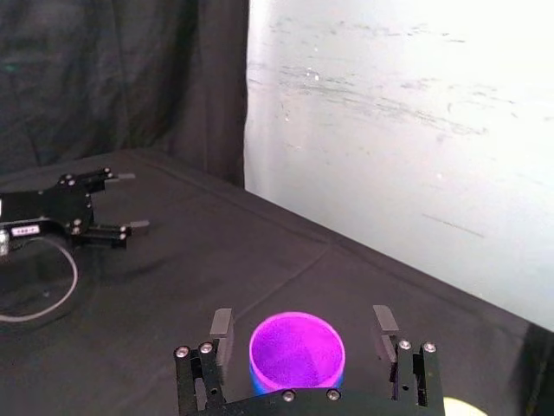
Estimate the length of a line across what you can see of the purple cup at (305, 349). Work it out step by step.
Real size ≈ 6.3 cm
Edge pixels: (250, 354), (343, 347)
Apparent size = √((343 − 250)² + (354 − 347)²) = 93 px
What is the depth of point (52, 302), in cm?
37.5
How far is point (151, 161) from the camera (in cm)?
76.7
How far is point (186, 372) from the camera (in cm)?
14.4
